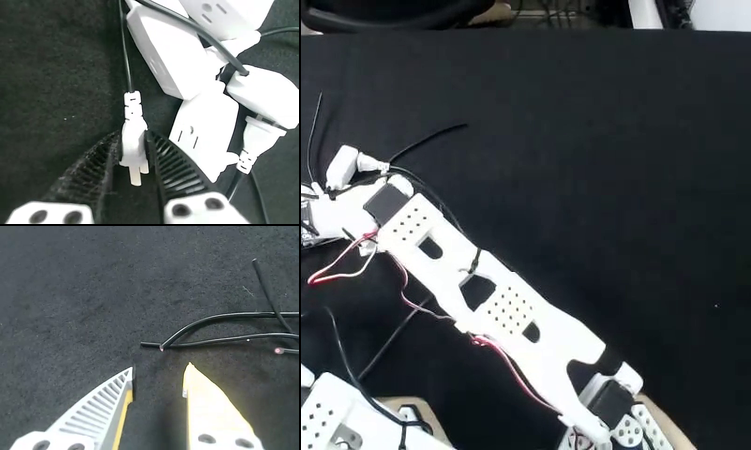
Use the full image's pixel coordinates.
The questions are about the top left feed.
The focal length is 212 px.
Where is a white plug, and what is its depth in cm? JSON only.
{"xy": [133, 123], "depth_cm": 11.7}
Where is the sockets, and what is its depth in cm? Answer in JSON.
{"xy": [200, 133], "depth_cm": 11.5}
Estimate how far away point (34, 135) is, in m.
0.112
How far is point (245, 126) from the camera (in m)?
0.161
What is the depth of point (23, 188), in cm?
11.5
